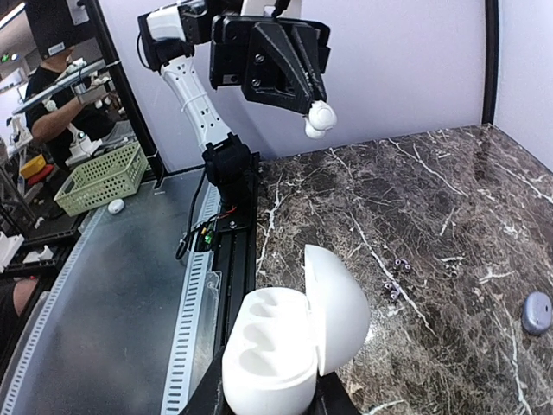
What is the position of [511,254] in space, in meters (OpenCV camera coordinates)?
(0.395, 0.075, 0.365)

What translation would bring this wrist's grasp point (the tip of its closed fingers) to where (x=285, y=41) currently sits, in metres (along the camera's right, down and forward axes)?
(0.012, -0.169, 0.091)

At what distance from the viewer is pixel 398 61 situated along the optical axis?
0.642 meters

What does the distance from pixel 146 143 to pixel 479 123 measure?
1.006 meters

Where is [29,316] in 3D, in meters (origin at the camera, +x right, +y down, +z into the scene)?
(-0.545, 0.248, 0.492)

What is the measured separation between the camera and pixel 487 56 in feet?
1.986

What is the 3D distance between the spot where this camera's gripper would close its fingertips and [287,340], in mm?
29

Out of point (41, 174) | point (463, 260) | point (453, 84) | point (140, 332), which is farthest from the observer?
point (41, 174)

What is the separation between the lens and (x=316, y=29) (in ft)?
0.725

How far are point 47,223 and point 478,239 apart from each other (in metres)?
3.419

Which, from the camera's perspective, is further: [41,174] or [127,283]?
[41,174]

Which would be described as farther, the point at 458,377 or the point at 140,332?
the point at 140,332

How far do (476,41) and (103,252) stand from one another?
44.06 inches

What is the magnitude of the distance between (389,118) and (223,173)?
48.8cm

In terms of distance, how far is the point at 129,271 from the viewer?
1.793 feet

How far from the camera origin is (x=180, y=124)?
754mm

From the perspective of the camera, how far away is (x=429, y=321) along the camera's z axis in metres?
0.336

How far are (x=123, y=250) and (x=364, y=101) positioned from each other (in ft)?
2.266

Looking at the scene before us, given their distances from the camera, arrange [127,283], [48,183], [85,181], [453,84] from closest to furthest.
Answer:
[127,283], [453,84], [85,181], [48,183]

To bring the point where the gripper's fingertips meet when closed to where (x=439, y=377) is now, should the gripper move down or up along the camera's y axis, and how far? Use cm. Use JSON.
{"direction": "down", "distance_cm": 15.1}

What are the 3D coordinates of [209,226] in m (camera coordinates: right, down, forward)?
(-0.120, 0.036, 0.598)

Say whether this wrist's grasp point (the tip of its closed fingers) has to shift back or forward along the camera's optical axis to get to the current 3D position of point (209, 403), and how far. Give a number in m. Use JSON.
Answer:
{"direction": "back", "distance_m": 0.031}

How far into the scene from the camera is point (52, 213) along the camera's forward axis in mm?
2666

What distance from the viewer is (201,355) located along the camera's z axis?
37.5 centimetres

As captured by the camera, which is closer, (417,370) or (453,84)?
(417,370)

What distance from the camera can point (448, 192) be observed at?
51.4 centimetres

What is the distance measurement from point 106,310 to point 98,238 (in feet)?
0.858
